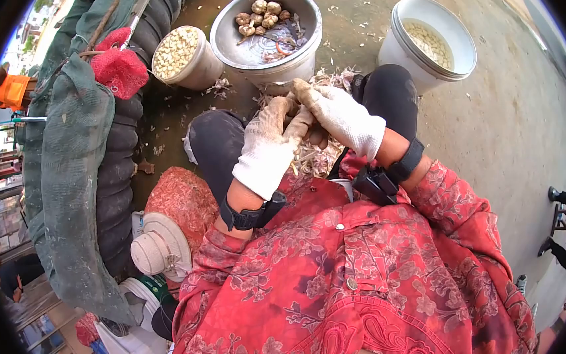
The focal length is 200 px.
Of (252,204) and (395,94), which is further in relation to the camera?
(395,94)

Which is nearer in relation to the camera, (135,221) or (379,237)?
(379,237)

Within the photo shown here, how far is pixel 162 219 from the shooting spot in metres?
0.68

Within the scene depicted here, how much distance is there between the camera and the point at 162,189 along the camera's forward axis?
741mm

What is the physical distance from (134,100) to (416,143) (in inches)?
36.02

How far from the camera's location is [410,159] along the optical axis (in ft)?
0.69

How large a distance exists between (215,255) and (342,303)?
203 mm

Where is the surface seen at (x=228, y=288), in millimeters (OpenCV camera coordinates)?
(-63, 127, 202)

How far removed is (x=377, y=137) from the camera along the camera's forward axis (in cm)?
21.6

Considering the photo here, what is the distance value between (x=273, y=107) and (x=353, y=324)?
0.809ft

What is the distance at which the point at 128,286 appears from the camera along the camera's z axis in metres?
0.66

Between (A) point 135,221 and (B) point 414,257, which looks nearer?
(B) point 414,257

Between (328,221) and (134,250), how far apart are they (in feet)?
2.36

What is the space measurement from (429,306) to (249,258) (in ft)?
0.71

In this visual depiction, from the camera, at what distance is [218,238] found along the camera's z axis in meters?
0.28

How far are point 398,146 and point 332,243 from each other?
0.14 meters

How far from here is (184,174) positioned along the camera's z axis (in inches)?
31.52

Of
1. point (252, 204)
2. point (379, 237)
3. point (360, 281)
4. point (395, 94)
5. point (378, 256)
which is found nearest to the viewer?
point (360, 281)

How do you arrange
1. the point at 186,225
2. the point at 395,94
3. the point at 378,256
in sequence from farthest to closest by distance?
the point at 186,225 → the point at 395,94 → the point at 378,256

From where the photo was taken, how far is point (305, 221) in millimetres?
252

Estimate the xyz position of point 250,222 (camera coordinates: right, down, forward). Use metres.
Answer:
(-0.046, 0.063, 0.277)

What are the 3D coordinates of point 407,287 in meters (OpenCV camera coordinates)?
(0.115, 0.102, 0.143)

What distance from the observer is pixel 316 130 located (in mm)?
280
